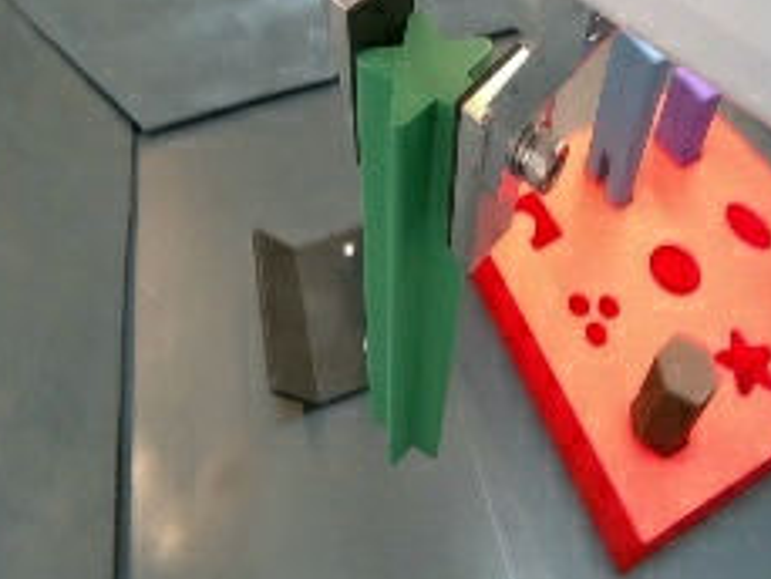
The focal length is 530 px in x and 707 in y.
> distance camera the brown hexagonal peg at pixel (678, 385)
10.9 in, roughly.
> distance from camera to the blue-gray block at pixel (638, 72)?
I'd estimate 13.4 in.
